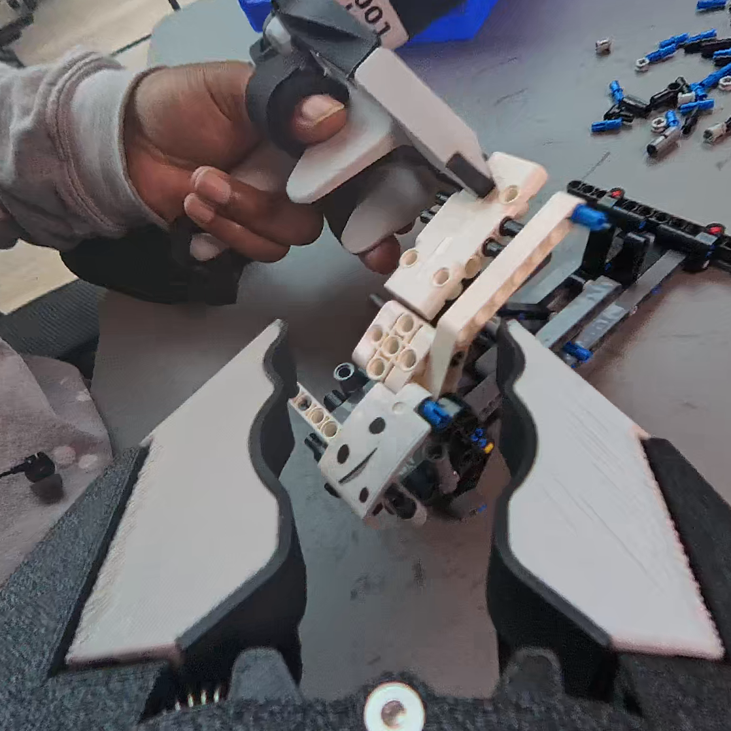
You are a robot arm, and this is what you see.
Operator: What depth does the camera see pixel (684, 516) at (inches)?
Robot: 2.9 inches.
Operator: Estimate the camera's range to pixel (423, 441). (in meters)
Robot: 0.152 meters.
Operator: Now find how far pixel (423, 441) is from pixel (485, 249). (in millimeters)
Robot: 60 millimeters.
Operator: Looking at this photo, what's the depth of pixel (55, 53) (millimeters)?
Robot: 3167 millimeters.
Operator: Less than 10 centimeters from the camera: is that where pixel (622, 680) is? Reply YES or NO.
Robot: YES.
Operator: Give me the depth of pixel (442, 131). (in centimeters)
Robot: 16.6 centimeters.
